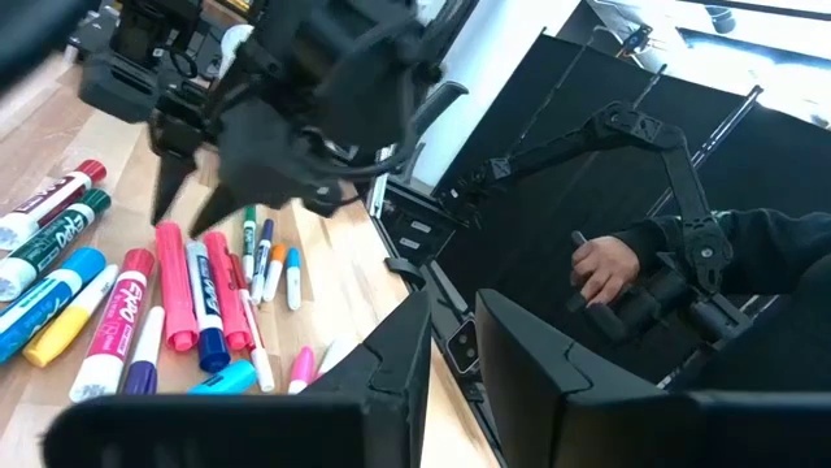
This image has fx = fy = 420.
Should the end effector go left or right so it's aligned with the light blue marker at (27, 313)? -> Left, no doubt.
how far forward along the gripper's axis is the light blue marker at (27, 313) relative to the finger tips
Use m. Roughly is fine. -> Around 0.09m forward.
Tell me whether the jaws would still fall short of the green marker at (35, 254) once pushed 0.3m along their axis. True or false? -> false
Is the green marker at (35, 254) sitting left or right of the fingertips? -> I'd say left.
The light blue marker at (27, 313) - up or down from the gripper's centerline in the wrist image? -> Down.
